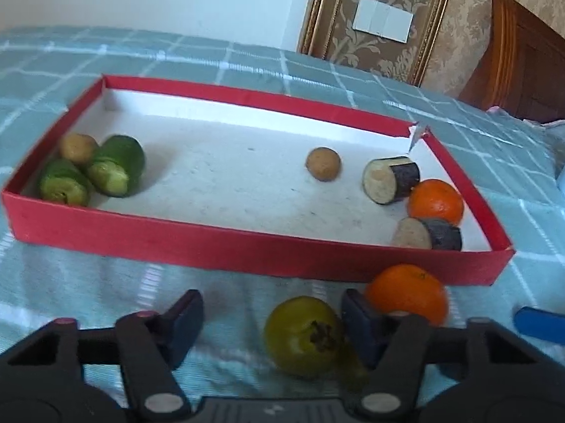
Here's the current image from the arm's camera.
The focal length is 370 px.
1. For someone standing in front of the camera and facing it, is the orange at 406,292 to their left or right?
left
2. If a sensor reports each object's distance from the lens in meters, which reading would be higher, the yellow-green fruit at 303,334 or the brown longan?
the brown longan
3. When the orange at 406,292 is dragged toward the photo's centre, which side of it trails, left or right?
right
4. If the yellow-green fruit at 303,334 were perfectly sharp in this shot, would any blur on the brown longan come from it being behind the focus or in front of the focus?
behind the focus
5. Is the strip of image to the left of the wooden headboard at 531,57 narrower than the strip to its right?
no
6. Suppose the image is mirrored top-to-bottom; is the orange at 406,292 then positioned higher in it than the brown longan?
yes
